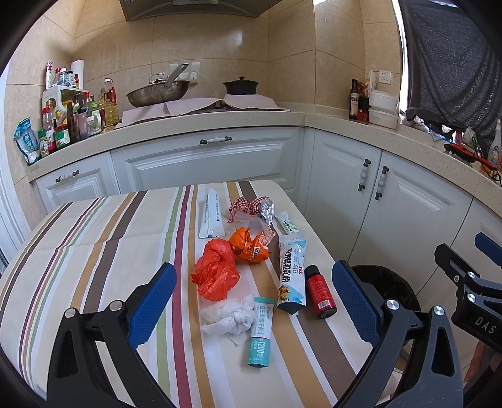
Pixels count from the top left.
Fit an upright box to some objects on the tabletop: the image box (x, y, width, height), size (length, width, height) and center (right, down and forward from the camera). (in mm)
red bottle: [304, 265, 33, 54]; [69, 21, 23]; [78, 104, 202] mm
orange plastic wrapper: [191, 239, 49, 62]; [72, 57, 45]; [-40, 85, 213] mm
orange plastic wrapper: [228, 227, 42, 36]; [60, 36, 46]; [3, 60, 257] mm

